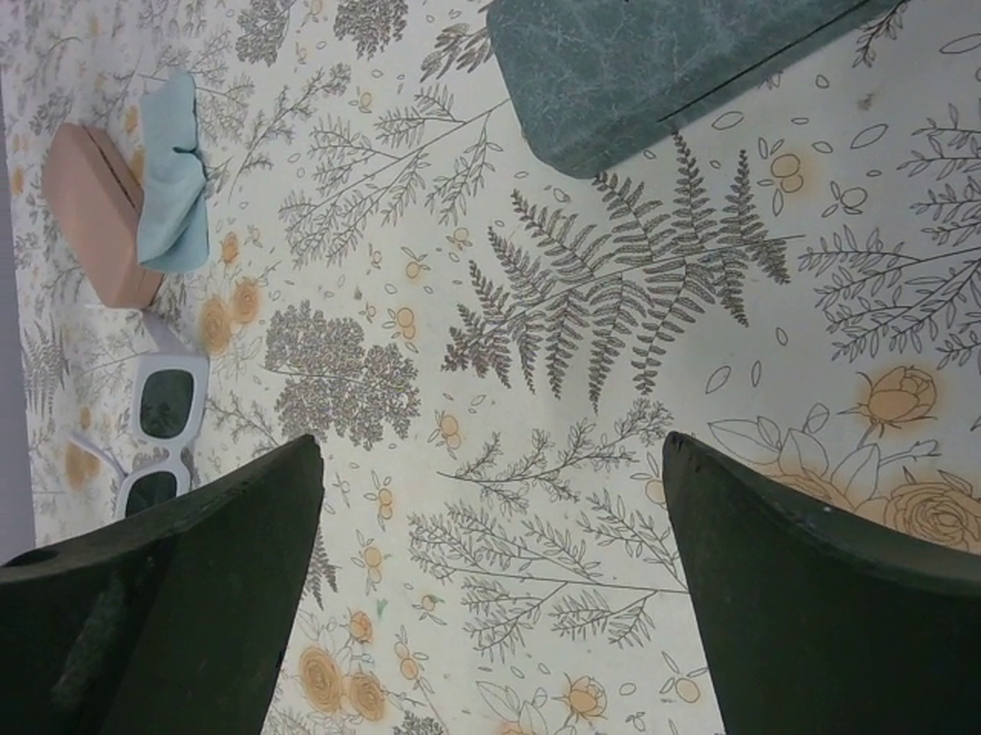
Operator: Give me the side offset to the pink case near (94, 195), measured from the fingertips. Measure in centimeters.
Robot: left by 29.4 cm
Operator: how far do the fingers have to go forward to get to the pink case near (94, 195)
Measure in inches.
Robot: roughly 12.0 in
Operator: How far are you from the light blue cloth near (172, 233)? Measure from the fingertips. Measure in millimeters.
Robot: roughly 361 mm
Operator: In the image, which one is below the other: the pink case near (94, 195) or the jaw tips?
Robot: the jaw tips
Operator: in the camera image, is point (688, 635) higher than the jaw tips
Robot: no
